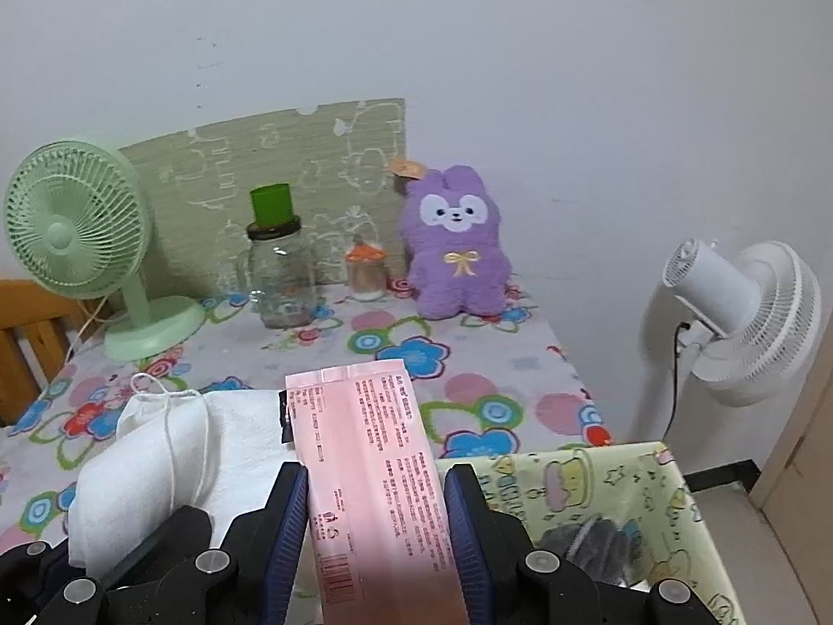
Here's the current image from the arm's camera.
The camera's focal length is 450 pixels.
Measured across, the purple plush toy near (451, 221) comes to 0.119 m.
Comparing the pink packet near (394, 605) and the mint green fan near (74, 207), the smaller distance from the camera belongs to the pink packet.
